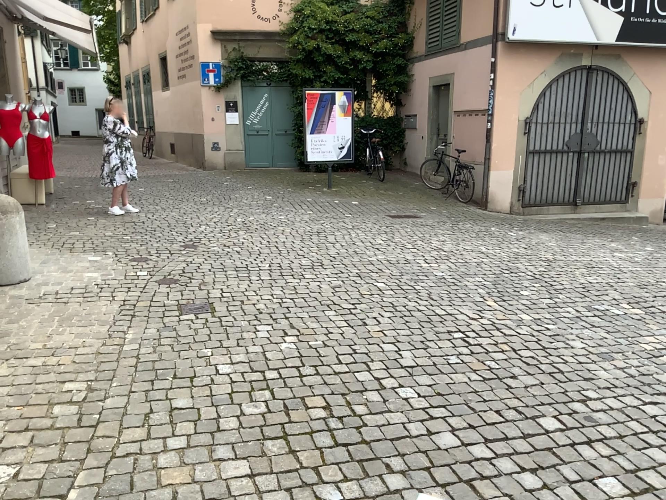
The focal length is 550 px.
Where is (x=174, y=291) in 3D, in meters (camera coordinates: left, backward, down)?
(1.22, -4.40, 0.33)

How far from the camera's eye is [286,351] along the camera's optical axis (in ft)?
11.0

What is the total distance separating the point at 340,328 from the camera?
12.5 ft

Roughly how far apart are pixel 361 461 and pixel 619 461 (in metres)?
1.15

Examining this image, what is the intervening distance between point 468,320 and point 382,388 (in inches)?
56.4

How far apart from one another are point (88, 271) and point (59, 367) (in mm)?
2036

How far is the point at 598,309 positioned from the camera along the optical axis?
4.66 meters

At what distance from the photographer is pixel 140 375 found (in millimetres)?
2959

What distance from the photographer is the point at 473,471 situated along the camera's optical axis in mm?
2303

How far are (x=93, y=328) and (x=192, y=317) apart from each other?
2.08 ft

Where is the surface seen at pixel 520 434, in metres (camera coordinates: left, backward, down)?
(-0.91, -2.59, 0.87)

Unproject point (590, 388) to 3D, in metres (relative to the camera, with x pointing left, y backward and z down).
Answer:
(-1.49, -3.13, 0.78)

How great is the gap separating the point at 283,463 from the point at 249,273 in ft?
9.31

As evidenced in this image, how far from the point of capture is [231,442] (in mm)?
2391

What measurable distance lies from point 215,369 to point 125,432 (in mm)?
706

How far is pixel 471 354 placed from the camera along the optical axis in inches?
138

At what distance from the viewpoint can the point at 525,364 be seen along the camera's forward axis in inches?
134

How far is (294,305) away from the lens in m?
4.24
